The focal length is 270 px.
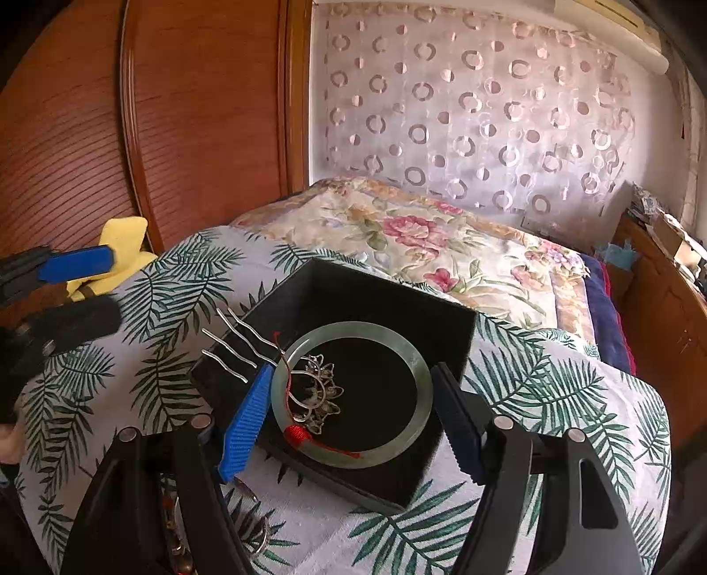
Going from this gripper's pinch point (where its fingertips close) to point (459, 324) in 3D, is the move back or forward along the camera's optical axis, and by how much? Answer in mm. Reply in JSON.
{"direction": "forward", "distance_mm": 35}

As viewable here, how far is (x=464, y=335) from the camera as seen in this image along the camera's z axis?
0.517 feet

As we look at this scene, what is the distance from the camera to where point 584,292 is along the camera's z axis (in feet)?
2.443

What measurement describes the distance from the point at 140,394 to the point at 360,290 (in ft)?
0.655

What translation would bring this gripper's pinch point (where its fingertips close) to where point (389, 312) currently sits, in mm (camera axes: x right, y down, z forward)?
(25, -27, 58)

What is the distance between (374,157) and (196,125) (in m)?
1.448

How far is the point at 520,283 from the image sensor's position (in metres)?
0.762

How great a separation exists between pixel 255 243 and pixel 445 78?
1.802 metres

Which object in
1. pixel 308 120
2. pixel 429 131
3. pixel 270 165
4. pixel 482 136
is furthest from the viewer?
pixel 308 120

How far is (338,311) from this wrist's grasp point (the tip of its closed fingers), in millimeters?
85

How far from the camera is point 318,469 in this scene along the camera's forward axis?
0.096m

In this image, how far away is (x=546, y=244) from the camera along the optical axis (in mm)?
980

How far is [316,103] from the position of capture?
68.71 inches

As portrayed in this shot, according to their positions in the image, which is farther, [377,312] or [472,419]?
[377,312]

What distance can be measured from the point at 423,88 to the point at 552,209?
47.14 inches

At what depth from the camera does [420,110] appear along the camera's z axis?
4.864ft

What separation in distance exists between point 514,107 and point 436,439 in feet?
6.327

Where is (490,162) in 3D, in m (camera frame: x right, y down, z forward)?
(0.921, -0.908, 1.485)

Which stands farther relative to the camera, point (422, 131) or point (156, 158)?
point (422, 131)

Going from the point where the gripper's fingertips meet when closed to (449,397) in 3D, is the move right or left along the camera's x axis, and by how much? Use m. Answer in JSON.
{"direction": "right", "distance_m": 0.033}

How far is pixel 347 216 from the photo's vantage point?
1021mm

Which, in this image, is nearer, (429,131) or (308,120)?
(429,131)

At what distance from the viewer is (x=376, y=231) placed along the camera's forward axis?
37.44 inches

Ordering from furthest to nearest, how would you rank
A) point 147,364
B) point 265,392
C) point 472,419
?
point 147,364 → point 265,392 → point 472,419

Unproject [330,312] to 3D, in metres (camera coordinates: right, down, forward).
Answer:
(-0.017, 0.011, 0.212)

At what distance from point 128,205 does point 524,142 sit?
205.4 cm

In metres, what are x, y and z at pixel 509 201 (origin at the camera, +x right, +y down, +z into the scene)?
(1.089, -0.668, 1.572)
